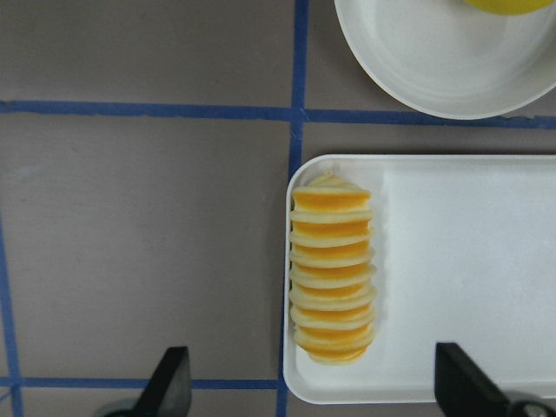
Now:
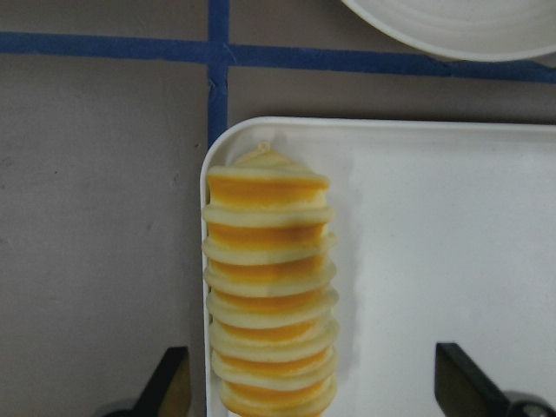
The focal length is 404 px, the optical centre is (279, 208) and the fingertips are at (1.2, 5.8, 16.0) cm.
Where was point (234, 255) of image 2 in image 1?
[315, 241]
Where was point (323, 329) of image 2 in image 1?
[368, 290]
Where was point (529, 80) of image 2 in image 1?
[493, 126]
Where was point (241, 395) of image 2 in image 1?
[314, 336]
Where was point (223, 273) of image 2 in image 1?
[306, 253]
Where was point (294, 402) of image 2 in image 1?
[350, 339]
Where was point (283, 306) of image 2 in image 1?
[344, 273]
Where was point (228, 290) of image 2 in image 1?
[309, 264]
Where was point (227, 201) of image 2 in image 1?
[310, 208]
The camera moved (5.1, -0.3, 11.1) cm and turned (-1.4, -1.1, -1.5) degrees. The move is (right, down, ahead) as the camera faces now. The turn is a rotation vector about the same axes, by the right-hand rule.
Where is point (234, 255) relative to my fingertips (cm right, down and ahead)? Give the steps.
Match in image 1: (315, 241)
Lens distortion: small
With the camera's turn undone = (315, 241) rotated by (1.4, 1.1, 1.5) degrees = (322, 232)
Disparity in x = 322 - 234 = 88 px
Pixels from centre = 322 - 279 = 43 px
Depth = (focal length · move right - pixels from centre · move ahead) / disparity = (404 · 5.1 - 43 · 11.1) / 88 = (2060.4 - 477.3) / 88 = 1583.1 / 88 = 18.0 cm
Right of the camera = (x - centre x) · depth / focal length = (234 - 279) · 18.0 / 404 = -2.0 cm
Down from the camera = (y - centre y) · depth / focal length = (255 - 208) · 18.0 / 404 = 2.1 cm
Offset = (right, down, depth) - fingertips = (-2.0, 2.1, 18.0) - (1.2, 5.8, 16.0) = (-3.2, -3.7, 2.0) cm
Would closing now pinch that exact spot? no
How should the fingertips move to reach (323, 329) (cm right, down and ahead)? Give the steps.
Match in image 1: (368, 290)
Lens distortion: small
With the camera's turn undone = (368, 290) rotated by (1.4, 1.1, 1.5) degrees = (374, 283)
Disparity in x = 374 - 323 = 51 px
Pixels from centre = 374 - 279 = 95 px
Depth = (focal length · move right - pixels from centre · move ahead) / disparity = (404 · 5.1 - 95 · 11.1) / 51 = (2060.4 - 1054.5) / 51 = 1005.9 / 51 = 19.7 cm
Right of the camera = (x - centre x) · depth / focal length = (323 - 279) · 19.7 / 404 = 2.1 cm
Down from the camera = (y - centre y) · depth / focal length = (329 - 208) · 19.7 / 404 = 5.9 cm
Offset = (right, down, depth) - fingertips = (2.1, 5.9, 19.7) - (1.2, 5.8, 16.0) = (0.9, 0.1, 3.7) cm
Would closing now pinch that exact spot? no
